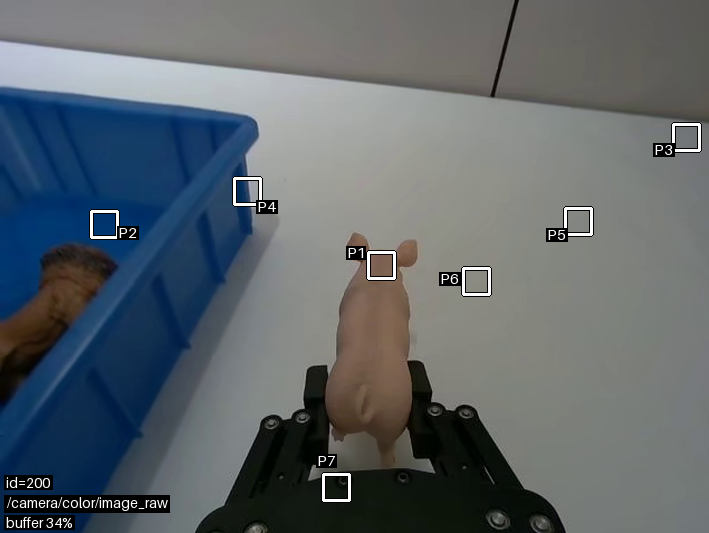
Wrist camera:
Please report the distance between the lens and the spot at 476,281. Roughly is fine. As far as I can tell, the spot at 476,281 is 273 mm from the camera.
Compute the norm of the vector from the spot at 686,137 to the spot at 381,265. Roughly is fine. The segment joining the spot at 686,137 and the spot at 381,265 has a length of 407 mm.
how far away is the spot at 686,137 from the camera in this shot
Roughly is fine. The image puts the spot at 686,137 at a depth of 420 mm.
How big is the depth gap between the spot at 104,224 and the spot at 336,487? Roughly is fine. The spot at 104,224 is more remote from the camera than the spot at 336,487 by 180 mm.
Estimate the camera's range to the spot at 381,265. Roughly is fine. The spot at 381,265 is at a depth of 185 mm.
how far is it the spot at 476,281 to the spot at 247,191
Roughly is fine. The 3D distance between the spot at 476,281 and the spot at 247,191 comes to 151 mm.
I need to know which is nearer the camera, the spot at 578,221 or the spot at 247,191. Of the spot at 578,221 and the spot at 247,191, the lower depth value goes to the spot at 247,191.
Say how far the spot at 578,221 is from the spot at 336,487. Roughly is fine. The segment joining the spot at 578,221 and the spot at 336,487 has a length of 287 mm.
